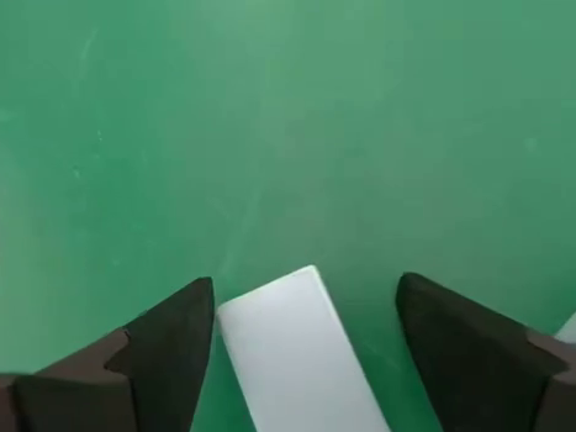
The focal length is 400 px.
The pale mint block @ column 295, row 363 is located 2cm from the end effector's fingertips.
